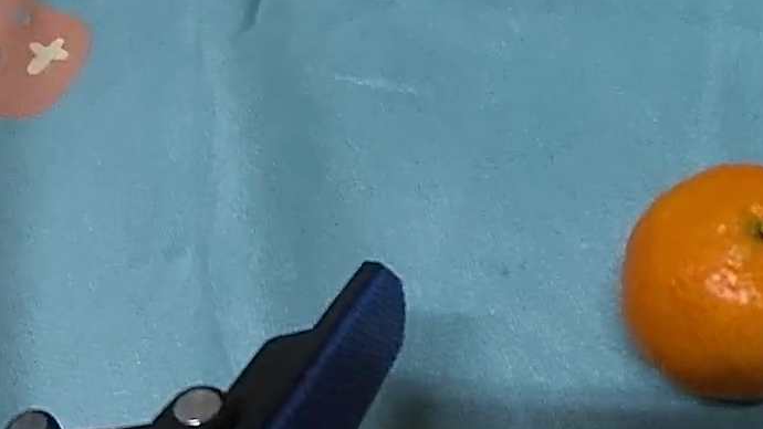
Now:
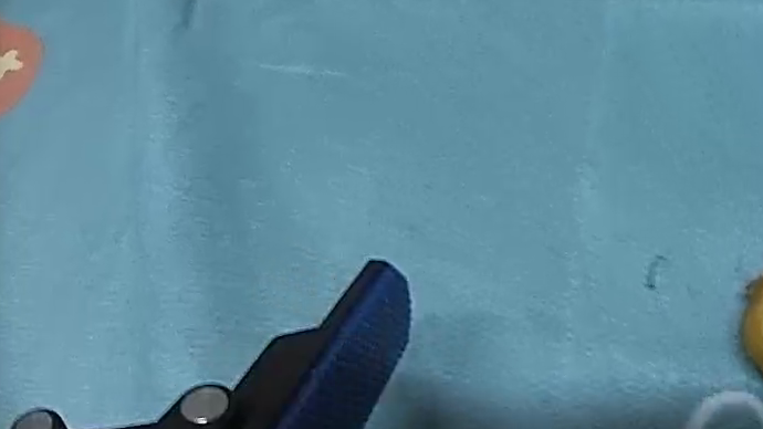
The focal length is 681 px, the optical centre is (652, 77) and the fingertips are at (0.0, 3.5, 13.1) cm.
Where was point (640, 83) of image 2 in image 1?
[747, 121]
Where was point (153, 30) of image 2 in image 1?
[214, 27]
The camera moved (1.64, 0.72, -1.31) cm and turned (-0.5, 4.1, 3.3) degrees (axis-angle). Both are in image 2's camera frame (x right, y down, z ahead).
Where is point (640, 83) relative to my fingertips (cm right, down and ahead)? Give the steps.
In image 1: (747, 121)
Lens distortion: small
With the camera's turn undone = (747, 121) rotated by (0.5, -4.1, -3.3) degrees = (700, 111)
Shift in x = 700 - 640 = 60 px
Pixels from centre = 700 - 652 = 48 px
Depth = (focal length · move right - pixels from centre · move ahead) / shift = (681 · 1.64 - 48 · (-1.31)) / 60 = (1116.84 - (-62.88)) / 60 = 1179.72 / 60 = 19.7 cm
Right of the camera = (x - centre x) · depth / focal length = (640 - 652) · 19.7 / 681 = -0.3 cm
Down from the camera = (y - centre y) · depth / focal length = (83 - 77) · 19.7 / 681 = 0.2 cm
From the fingertips = (right, down, depth) - fingertips = (-0.3, 0.2, 19.7) - (0.0, 3.5, 13.1) = (-0.3, -3.3, 6.6) cm
Between the fingers? no
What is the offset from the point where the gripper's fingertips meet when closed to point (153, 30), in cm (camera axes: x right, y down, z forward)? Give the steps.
In image 1: (214, 27)
Lens distortion: too large to triangulate
Depth ≈ 18.1 cm
Right of the camera ≈ -16.6 cm
Down from the camera ≈ -1.6 cm
From the fingertips = (right, down, depth) - fingertips = (-16.6, -1.6, 18.1) - (0.0, 3.5, 13.1) = (-16.6, -5.1, 5.0) cm
Between the fingers? no
